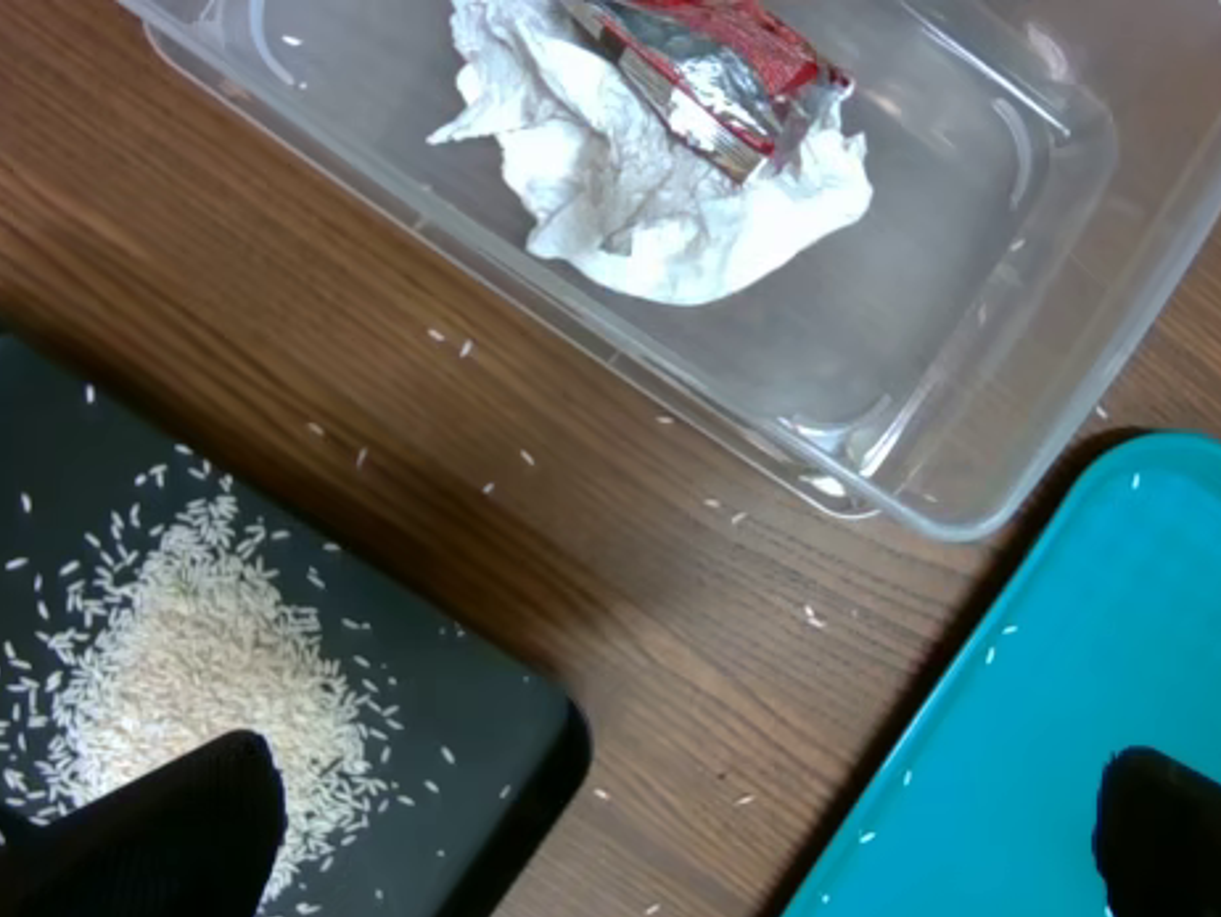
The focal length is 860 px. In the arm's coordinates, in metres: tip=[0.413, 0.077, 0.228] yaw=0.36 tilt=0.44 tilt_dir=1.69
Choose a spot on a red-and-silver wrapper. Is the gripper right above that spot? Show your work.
Red-and-silver wrapper: pixel (738, 83)
Spot straight below the gripper: (620, 551)
Error right in the picture: about 0.033 m
Error up in the picture: about 0.153 m
Picture right, in the arm's axes = (cos(yaw), sin(yaw)) = (cos(0.36), sin(0.36)) = (0.936, 0.352)
Picture up, in the arm's axes = (-sin(yaw), cos(yaw)) = (-0.352, 0.936)
Move = error right * picture right + error up * picture up = 0.033 * (0.936, 0.352) + 0.153 * (-0.352, 0.936) = (-0.023, 0.155) m
Target = tip + move = (0.413, 0.077) + (-0.023, 0.155) = (0.390, 0.232) m
Length of the move = sqrt((-0.023)^2 + 0.155^2) = 0.157 m
Lined up (within 0.02 m)? 0.157 >= 0.02, so no
